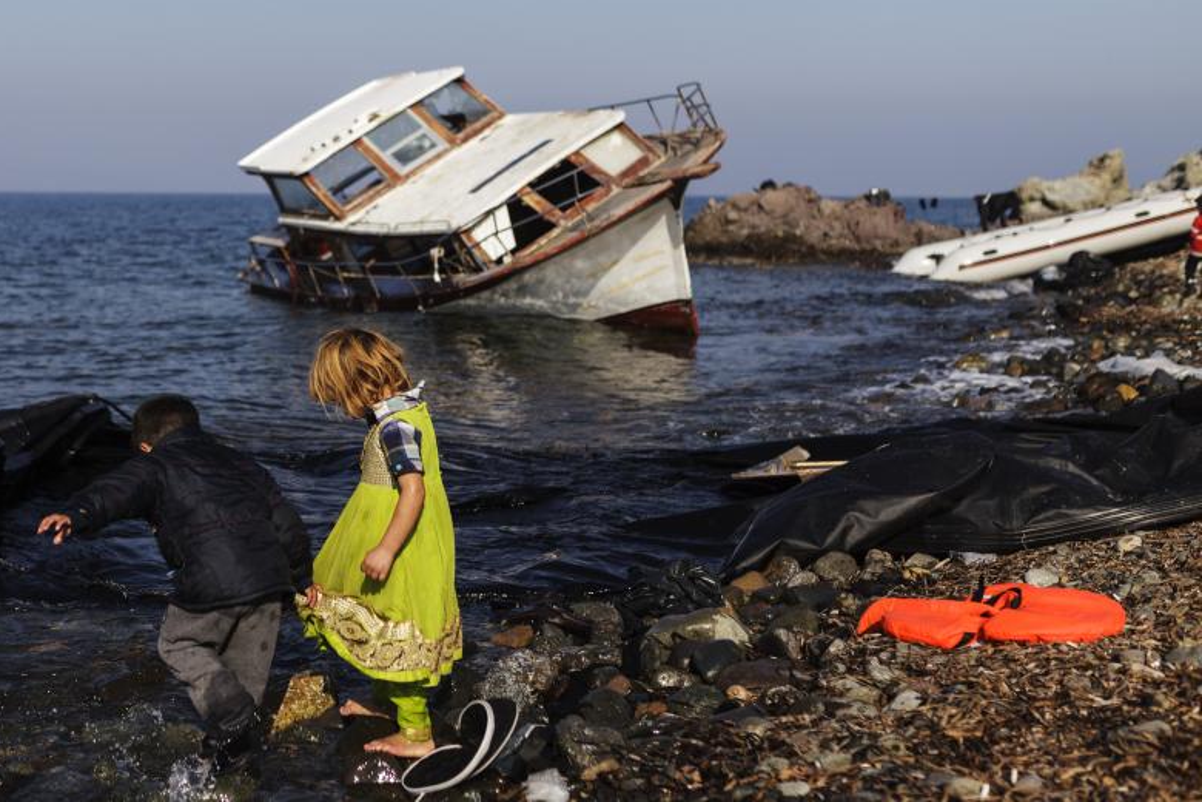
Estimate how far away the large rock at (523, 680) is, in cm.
558.6
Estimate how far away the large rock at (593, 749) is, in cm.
460.2
